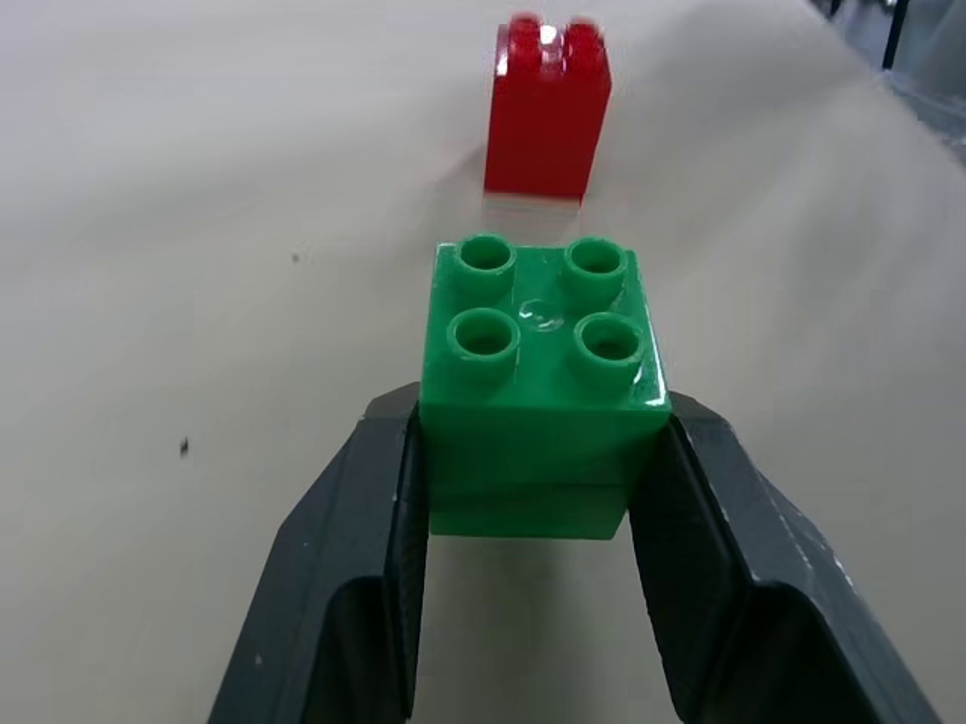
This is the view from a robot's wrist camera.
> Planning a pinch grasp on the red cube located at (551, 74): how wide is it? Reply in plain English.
Approximately 0.031 meters.
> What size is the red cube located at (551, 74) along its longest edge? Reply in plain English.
Looks like 0.047 meters.
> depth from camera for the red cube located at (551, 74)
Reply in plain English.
0.160 meters from the camera.
